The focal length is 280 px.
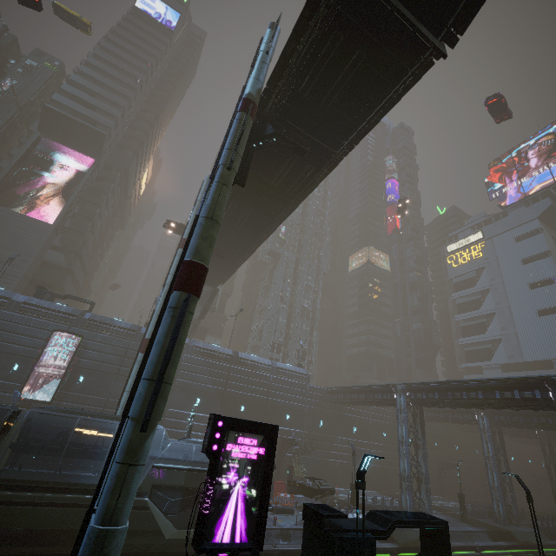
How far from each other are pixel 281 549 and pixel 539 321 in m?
64.2

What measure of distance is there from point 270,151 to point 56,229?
139ft

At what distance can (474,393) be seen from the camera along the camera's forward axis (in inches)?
956

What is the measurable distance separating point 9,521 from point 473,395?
31.0 metres

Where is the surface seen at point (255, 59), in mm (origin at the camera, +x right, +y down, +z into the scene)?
(-1281, -12636, 16078)

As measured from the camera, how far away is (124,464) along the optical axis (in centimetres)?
636

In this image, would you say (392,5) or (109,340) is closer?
(392,5)

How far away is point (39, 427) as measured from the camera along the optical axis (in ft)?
83.4

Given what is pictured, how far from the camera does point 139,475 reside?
6.46 meters

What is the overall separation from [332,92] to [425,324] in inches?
2890

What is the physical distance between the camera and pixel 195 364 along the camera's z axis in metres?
33.8

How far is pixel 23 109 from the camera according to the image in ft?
158

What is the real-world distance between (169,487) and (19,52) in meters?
78.9

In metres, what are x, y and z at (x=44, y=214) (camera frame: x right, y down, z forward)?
(-49.03, -13.42, 58.44)

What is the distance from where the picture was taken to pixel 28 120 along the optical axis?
48031 mm

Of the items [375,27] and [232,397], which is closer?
[375,27]

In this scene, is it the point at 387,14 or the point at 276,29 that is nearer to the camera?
the point at 387,14

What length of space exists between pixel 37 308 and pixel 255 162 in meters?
28.1

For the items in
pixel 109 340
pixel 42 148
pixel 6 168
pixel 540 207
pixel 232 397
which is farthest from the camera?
pixel 540 207

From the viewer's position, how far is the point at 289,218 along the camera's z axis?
70.2m

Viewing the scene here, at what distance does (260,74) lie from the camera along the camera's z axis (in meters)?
14.2

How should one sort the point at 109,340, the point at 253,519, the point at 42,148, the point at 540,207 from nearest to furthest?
1. the point at 253,519
2. the point at 109,340
3. the point at 42,148
4. the point at 540,207

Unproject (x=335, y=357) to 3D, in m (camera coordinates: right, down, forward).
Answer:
(15.43, 21.23, 74.25)
